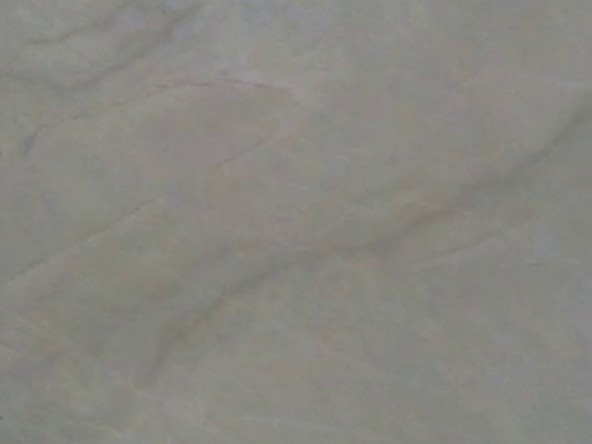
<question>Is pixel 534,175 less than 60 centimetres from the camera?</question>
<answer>yes</answer>
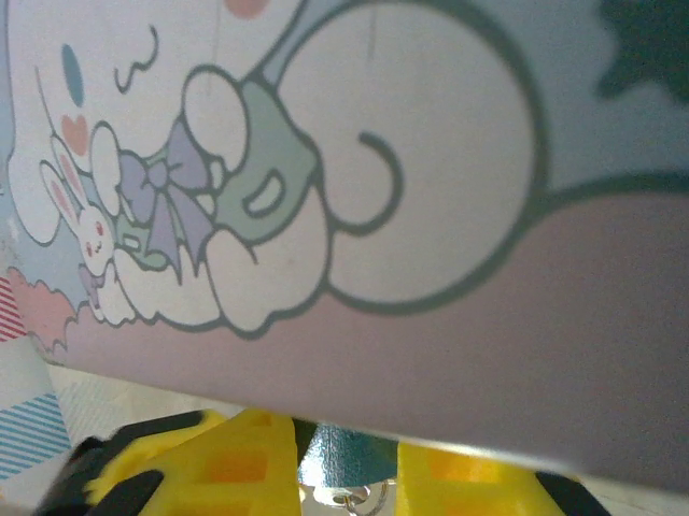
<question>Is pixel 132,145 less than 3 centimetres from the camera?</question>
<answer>no</answer>
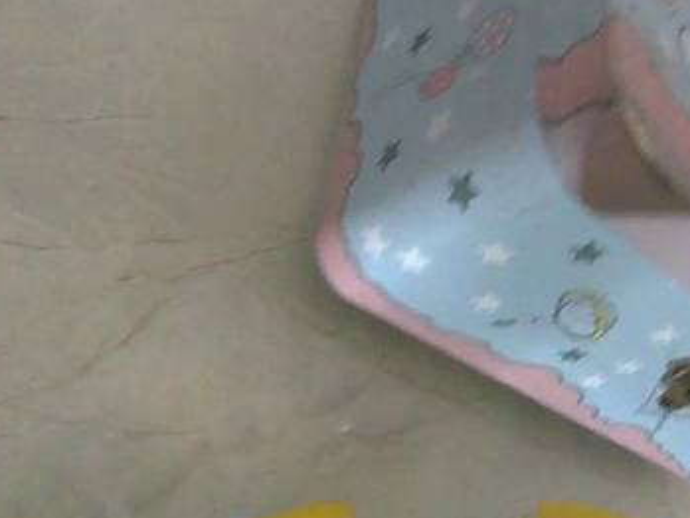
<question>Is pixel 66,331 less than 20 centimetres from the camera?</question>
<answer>yes</answer>
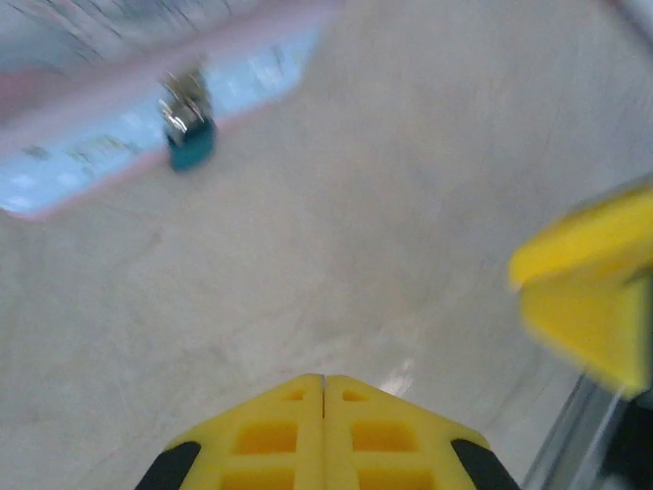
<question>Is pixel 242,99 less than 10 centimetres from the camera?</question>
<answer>no</answer>
